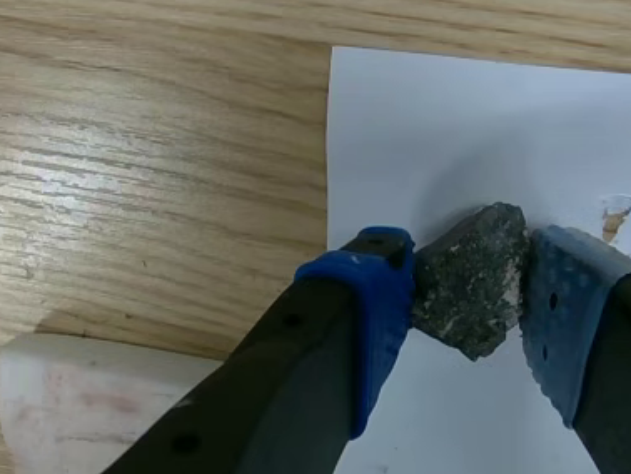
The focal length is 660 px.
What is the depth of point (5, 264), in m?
0.141
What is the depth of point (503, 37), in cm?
10.5
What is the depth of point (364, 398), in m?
0.124
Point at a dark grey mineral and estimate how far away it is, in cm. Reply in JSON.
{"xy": [468, 274], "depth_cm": 12.9}
